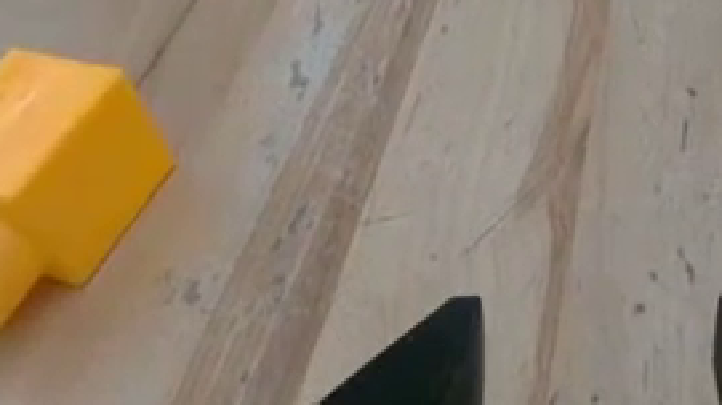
Q1. dist the point at column 291, row 243 to the point at column 539, row 177?
Options: 5.7 cm | 11.4 cm | 8.0 cm | 16.2 cm
A1. 5.7 cm

Q2. Camera-wise, the point at column 648, row 369 or the point at column 145, row 150, which is closer?
Options: the point at column 145, row 150 | the point at column 648, row 369
A2. the point at column 648, row 369

Q3. Looking at this photo, is the point at column 262, row 9 farther from the camera than the point at column 539, row 177?
Options: No | Yes
A3. Yes

Q4. How much farther from the camera is the point at column 291, row 243 than the point at column 707, row 251?
Options: 2.6 cm | 3.6 cm
A4. 2.6 cm

Q5. camera to the point at column 691, row 91 distance pls
Options: 19.9 cm | 9.8 cm
A5. 19.9 cm

Q6. The point at column 262, row 9 and the point at column 707, row 251: distance?
Options: 8.5 cm | 24.3 cm | 41.1 cm | 14.4 cm
A6. 14.4 cm

Q7. Measure the point at column 145, row 150 to the point at column 648, row 369, straight line.
Options: 53.6 cm | 19.9 cm | 12.1 cm | 32.6 cm
A7. 12.1 cm

